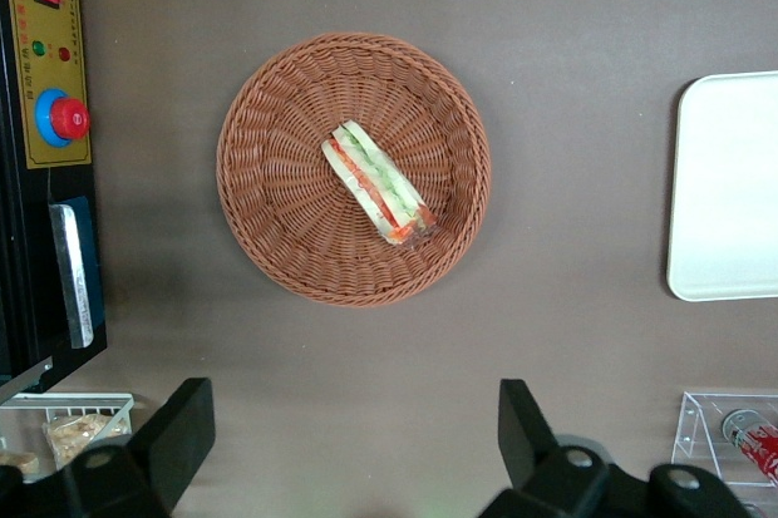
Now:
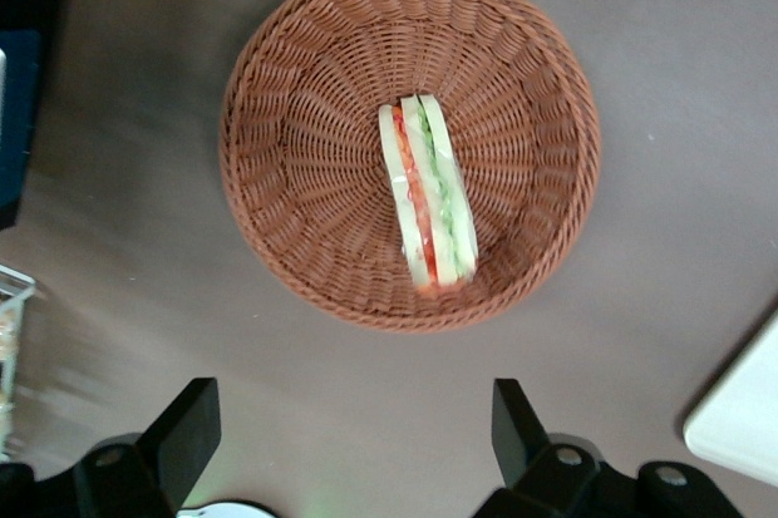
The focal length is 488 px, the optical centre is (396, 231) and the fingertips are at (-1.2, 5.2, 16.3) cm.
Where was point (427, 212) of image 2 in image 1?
[375, 189]
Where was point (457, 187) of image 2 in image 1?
[389, 166]
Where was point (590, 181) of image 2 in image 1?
[478, 125]
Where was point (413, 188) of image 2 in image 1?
[361, 180]
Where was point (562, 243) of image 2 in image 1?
[483, 176]
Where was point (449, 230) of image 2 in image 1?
[393, 192]
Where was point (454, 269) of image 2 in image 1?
[406, 212]
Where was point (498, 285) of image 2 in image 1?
[458, 228]
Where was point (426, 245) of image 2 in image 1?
[382, 208]
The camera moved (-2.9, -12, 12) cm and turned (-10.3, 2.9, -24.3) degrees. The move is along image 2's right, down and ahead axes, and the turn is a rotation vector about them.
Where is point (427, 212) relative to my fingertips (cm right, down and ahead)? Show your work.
Match in image 1: (375, 189)
Lens distortion: small
With the camera's turn undone = (375, 189) rotated by (10.3, -2.9, 24.3) degrees = (388, 90)
Shift in y = 90 - 212 = -122 px
Pixels from centre = 90 - 231 = -141 px
Depth = (focal length * move down - pixels from centre * move ahead) / shift = (488 * (-12) - (-141) * 12) / (-122) = (-5856 - (-1692)) / (-122) = -4164 / (-122) = 34.1 cm
Right of the camera = (x - centre x) * depth / focal length = (427 - 396) * 34.1 / 488 = 2.2 cm
Down from the camera = (y - centre y) * depth / focal length = (212 - 231) * 34.1 / 488 = -1.3 cm
Offset = (right, down, depth) - fingertips = (2.2, -1.3, 34.1) - (-1.2, 5.2, 16.3) = (3.4, -6.5, 17.8) cm
Between the fingers? no
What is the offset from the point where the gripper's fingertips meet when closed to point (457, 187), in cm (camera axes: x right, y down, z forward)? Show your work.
Match in image 1: (389, 166)
Lens distortion: small
With the camera's turn undone = (389, 166) rotated by (10.3, -2.9, 24.3) degrees = (412, 74)
Shift in y = 74 - 187 = -113 px
Pixels from centre = 74 - 231 = -157 px
Depth = (focal length * move down - pixels from centre * move ahead) / shift = (488 * (-12) - (-157) * 12) / (-113) = (-5856 - (-1884)) / (-113) = -3972 / (-113) = 35.2 cm
Right of the camera = (x - centre x) * depth / focal length = (457 - 396) * 35.2 / 488 = 4.4 cm
Down from the camera = (y - centre y) * depth / focal length = (187 - 231) * 35.2 / 488 = -3.2 cm
Offset = (right, down, depth) - fingertips = (4.4, -3.2, 35.2) - (-1.2, 5.2, 16.3) = (5.6, -8.4, 18.9) cm
Between the fingers? no
